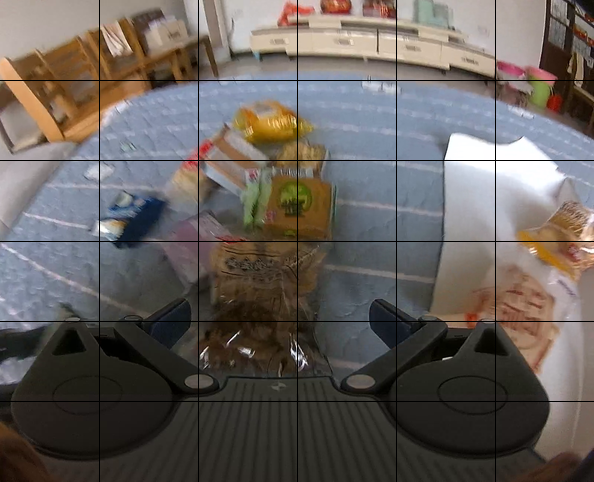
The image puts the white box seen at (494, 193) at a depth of 199 mm.
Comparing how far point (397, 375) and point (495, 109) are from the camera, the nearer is point (397, 375).
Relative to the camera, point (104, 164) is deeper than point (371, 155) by 57 mm.
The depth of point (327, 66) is 1938 mm.
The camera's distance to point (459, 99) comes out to 324 mm.
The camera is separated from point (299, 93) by 352 mm.
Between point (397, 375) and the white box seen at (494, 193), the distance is 225 mm.
